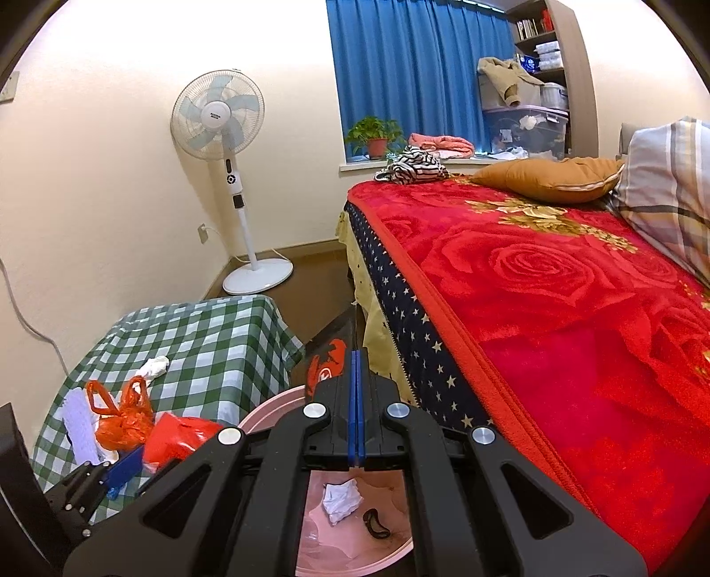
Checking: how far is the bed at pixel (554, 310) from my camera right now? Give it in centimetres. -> about 19.9 centimetres
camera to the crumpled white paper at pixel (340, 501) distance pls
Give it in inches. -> about 15.3 inches
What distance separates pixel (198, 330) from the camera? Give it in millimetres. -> about 470 millimetres
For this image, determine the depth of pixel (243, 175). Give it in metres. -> about 1.313 metres
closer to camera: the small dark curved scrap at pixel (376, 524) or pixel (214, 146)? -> the small dark curved scrap at pixel (376, 524)
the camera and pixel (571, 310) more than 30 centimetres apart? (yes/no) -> no
